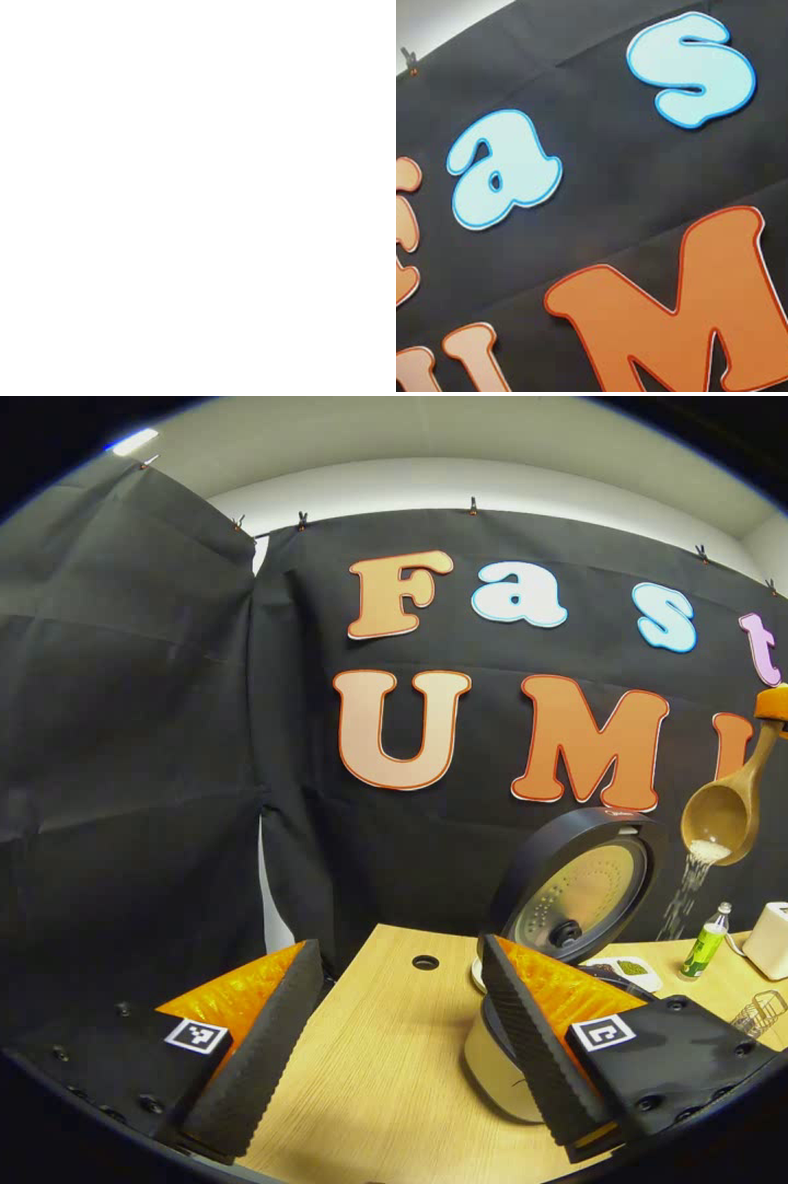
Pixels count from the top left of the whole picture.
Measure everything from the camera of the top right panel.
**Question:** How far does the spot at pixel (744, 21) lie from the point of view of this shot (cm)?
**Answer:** ~67.2 centimetres

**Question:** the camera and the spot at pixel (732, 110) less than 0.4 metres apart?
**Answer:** no

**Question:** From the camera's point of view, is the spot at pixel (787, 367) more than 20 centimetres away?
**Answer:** yes

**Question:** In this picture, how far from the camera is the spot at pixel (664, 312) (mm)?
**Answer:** ~602 millimetres

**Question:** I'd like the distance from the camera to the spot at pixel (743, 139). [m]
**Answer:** ~0.632 metres

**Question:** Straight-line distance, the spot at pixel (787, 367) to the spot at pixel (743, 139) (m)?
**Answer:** ~0.406 metres

